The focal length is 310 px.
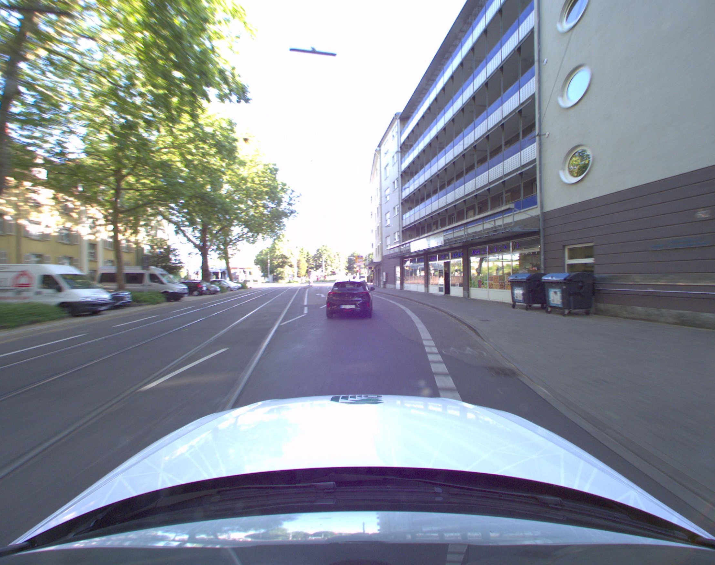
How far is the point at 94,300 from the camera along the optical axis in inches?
553

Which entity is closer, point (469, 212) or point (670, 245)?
point (670, 245)

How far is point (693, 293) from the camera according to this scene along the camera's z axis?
8.04m

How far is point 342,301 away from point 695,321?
31.1 ft

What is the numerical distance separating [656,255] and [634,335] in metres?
3.10

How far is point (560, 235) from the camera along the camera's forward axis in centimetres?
1205

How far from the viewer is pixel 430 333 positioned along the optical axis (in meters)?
8.62

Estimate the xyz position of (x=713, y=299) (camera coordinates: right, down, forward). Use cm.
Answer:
(849, 40, 765)

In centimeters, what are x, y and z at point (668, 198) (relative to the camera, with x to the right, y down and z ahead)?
(828, -220, 846)

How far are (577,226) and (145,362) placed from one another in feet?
44.1

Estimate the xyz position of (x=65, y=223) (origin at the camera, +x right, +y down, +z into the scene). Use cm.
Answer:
(-2871, -575, 3028)

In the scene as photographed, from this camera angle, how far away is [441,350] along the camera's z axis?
6757 millimetres

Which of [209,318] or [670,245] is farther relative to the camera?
[209,318]

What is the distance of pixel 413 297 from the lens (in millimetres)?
21635

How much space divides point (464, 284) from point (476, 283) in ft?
3.92

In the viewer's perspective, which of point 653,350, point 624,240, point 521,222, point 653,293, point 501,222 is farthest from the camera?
point 501,222

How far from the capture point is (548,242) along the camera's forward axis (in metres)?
12.6

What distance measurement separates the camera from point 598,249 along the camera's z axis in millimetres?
10483

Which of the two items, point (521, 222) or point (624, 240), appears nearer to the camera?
point (624, 240)

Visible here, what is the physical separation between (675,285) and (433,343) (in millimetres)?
6791

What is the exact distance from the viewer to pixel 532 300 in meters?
12.2

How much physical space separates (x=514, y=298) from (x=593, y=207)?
4.20 m

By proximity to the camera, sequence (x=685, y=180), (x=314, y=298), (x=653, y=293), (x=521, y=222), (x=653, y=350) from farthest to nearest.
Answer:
1. (x=314, y=298)
2. (x=521, y=222)
3. (x=653, y=293)
4. (x=685, y=180)
5. (x=653, y=350)
